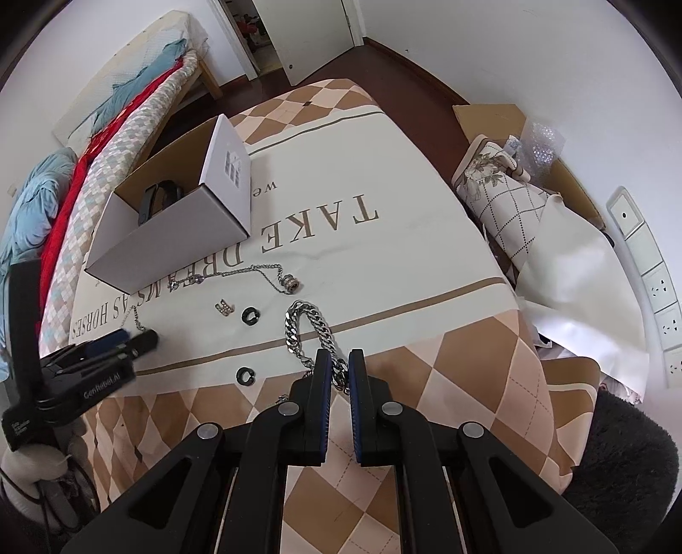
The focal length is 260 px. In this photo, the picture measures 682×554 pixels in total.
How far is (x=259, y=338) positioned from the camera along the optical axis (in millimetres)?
180

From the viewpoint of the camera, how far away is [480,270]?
162 mm

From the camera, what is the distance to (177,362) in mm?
189

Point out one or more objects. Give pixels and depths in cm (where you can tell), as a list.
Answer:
- gold earring (225, 308): 19.6 cm
- ring pendant (290, 284)
- cardboard sheet (490, 121): 49.7 cm
- table (426, 222): 18.5 cm
- chunky silver curb-link bracelet (307, 328)

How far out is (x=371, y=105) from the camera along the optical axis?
0.260 metres

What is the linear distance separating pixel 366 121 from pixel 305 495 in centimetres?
34.4

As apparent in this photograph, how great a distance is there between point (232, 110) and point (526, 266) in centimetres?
175.5

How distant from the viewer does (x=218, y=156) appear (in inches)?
7.00

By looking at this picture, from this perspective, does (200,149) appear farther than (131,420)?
Yes

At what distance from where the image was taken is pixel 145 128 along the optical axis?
621 millimetres

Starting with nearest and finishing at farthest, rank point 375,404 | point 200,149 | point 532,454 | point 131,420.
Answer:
point 375,404, point 532,454, point 131,420, point 200,149

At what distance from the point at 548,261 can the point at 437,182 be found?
0.353 meters

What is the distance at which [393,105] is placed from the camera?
95.0 cm

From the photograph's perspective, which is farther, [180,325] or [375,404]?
[180,325]

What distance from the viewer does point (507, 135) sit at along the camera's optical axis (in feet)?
1.611

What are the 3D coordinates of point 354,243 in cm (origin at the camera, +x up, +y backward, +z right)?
(3.4, -19.1, 1.1)

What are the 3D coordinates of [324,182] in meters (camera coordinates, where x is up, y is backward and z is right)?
(0.096, -0.222, -0.013)

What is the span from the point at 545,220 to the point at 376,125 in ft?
1.378
